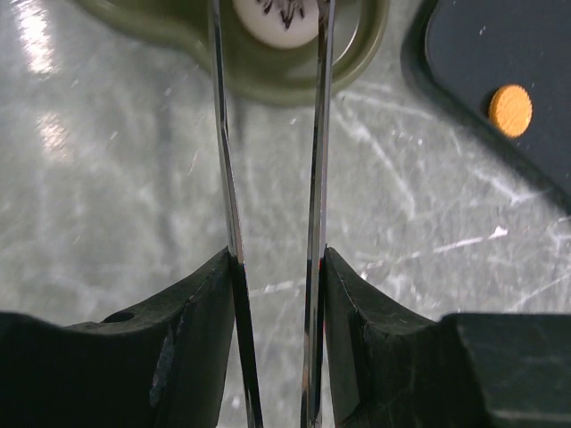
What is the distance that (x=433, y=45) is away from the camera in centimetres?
29.9

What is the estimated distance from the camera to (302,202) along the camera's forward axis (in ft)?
0.897

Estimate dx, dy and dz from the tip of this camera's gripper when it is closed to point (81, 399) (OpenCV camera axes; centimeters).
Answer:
(-1.5, 0.0, -11.6)

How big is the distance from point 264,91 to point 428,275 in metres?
0.221

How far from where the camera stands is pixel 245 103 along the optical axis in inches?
9.83

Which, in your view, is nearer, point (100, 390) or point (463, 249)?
point (100, 390)

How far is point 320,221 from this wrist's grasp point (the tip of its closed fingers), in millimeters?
129

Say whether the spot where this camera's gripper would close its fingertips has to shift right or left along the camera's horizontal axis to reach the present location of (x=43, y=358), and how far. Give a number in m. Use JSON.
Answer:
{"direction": "left", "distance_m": 0.018}

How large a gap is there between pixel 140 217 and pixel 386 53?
0.751ft

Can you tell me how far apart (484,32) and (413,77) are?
0.090 metres

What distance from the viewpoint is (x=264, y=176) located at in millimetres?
261

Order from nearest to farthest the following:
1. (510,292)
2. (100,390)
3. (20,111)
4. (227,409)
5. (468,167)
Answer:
(100,390) → (227,409) → (20,111) → (468,167) → (510,292)

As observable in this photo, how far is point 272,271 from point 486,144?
0.239m

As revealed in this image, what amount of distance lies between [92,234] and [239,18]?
6.71 inches

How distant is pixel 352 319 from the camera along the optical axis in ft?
0.248

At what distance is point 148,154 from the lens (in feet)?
0.757

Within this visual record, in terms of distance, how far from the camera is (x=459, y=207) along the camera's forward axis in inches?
13.05

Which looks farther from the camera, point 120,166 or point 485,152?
point 485,152

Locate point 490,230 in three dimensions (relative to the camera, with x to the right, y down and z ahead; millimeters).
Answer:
(198, 18, 349)

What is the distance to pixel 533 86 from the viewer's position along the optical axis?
347mm

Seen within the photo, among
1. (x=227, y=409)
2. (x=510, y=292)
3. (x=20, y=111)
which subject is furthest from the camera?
(x=510, y=292)

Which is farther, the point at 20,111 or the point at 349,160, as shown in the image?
the point at 349,160

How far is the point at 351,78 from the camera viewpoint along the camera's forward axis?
0.884 feet

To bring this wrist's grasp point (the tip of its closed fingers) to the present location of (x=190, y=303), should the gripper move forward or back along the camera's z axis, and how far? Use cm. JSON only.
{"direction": "back", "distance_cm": 6.3}

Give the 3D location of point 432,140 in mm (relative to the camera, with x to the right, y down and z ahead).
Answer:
(124, -64, 312)

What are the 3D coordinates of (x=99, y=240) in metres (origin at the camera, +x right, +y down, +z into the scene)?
(-0.125, 0.018, 0.226)

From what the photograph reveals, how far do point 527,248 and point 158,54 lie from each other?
395 millimetres
